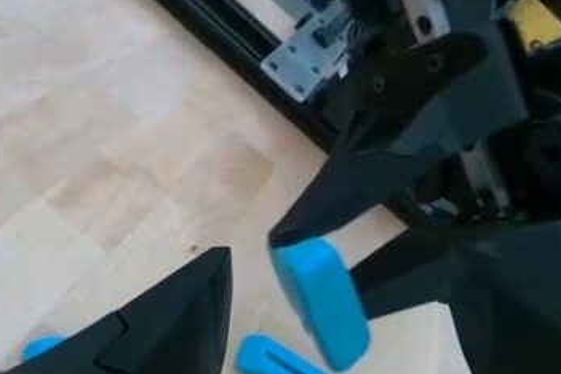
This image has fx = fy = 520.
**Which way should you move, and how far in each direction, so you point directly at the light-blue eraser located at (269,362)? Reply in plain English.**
2.1 cm to the left and 13.6 cm down to line up with the light-blue eraser located at (269,362).

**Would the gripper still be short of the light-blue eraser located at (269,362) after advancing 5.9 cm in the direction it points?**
Yes

